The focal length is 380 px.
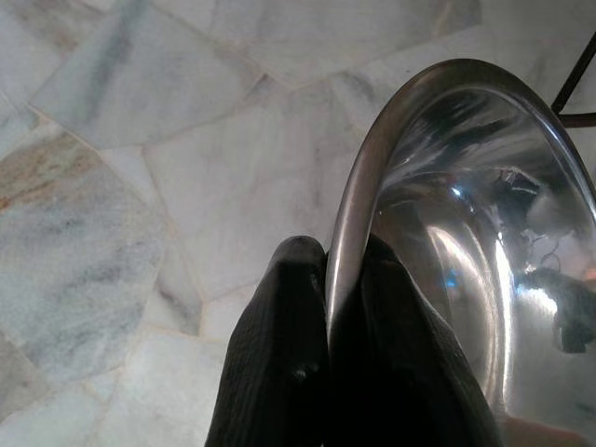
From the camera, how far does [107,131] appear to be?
75.2 cm

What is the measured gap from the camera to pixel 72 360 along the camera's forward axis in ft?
2.193

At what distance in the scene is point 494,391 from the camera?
6.51 inches

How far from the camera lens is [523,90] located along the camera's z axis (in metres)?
0.129

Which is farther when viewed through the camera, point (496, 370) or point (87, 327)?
point (87, 327)

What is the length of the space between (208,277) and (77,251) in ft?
0.825

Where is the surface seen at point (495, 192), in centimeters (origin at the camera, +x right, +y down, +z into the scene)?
(8.7, -1.5, 16.7)

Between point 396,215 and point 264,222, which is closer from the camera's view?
point 396,215

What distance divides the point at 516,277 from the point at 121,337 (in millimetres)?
681

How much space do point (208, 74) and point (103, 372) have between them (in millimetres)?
613

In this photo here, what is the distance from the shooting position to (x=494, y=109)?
131mm

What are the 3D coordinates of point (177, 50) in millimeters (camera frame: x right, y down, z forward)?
(-266, -379, 803)

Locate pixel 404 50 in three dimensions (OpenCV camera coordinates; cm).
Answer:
(23.4, -39.7, 84.3)

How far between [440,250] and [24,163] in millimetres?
840

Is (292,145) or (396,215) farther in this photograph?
(292,145)

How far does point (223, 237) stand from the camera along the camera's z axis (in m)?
0.718

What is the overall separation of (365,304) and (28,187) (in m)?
0.856

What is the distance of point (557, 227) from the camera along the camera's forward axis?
16.7cm

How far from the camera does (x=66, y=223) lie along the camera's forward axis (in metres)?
0.713

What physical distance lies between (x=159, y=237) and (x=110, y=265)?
0.104 meters

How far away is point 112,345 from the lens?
67.4cm

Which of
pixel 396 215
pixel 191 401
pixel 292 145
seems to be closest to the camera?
pixel 396 215

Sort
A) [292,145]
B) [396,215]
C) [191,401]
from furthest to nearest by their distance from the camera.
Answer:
1. [292,145]
2. [191,401]
3. [396,215]
